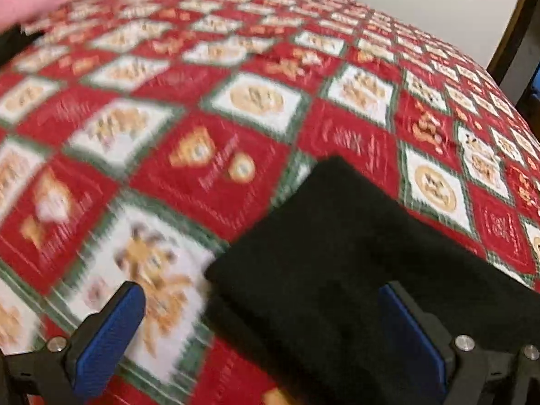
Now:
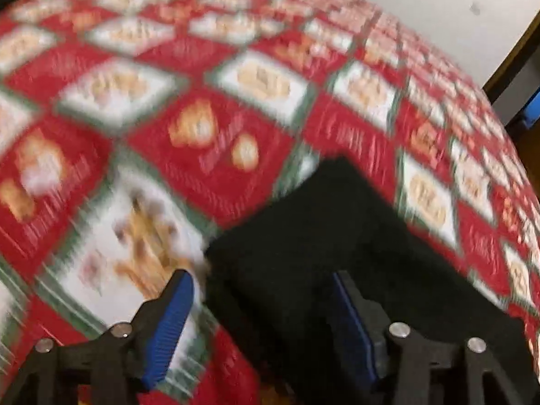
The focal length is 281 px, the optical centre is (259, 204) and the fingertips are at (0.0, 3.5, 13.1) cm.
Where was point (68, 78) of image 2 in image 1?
[74, 121]
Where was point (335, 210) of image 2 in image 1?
[330, 209]
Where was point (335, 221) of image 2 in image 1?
[331, 219]
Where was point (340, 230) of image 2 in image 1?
[337, 227]
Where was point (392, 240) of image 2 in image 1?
[397, 234]
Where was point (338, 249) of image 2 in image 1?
[336, 246]
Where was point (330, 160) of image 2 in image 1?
[324, 162]
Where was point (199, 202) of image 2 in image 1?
[199, 221]
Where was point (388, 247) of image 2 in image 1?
[393, 241]
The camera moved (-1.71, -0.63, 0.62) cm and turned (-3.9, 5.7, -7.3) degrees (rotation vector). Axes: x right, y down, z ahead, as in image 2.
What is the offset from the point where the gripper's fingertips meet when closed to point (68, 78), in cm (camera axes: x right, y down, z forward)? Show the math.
Match in image 1: (74, 121)
Lens distortion: too large to triangulate
Depth ≈ 17.2 cm
Right of the camera ≈ -15.4 cm
Down from the camera ≈ -10.2 cm
Offset = (right, down, depth) - fingertips = (-15.4, -10.2, 17.2) - (0.0, 3.5, 13.1) = (-15.4, -13.7, 4.1) cm
Between the fingers? no
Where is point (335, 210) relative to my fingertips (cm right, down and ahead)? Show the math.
Match in image 1: (330, 209)
Lens distortion: small
Without the rotation = (330, 209) rotated by (3.9, -5.7, 7.3) degrees = (301, 197)
Disparity in x = 301 - 335 = -34 px
Pixels from centre = 301 - 259 = 42 px
Depth = (focal length · move right - pixels from centre · move ahead) / disparity = (281 · (-1.71) - 42 · 0.62) / (-34) = (-480.51 - 26.04) / (-34) = -506.55 / (-34) = 14.9 cm
Right of the camera = (x - centre x) · depth / focal length = (335 - 259) · 14.9 / 281 = 4.0 cm
Down from the camera = (y - centre y) · depth / focal length = (210 - 204) · 14.9 / 281 = 0.3 cm
Offset = (right, down, depth) - fingertips = (4.0, 0.3, 14.9) - (0.0, 3.5, 13.1) = (4.0, -3.2, 1.8) cm
Between the fingers? no
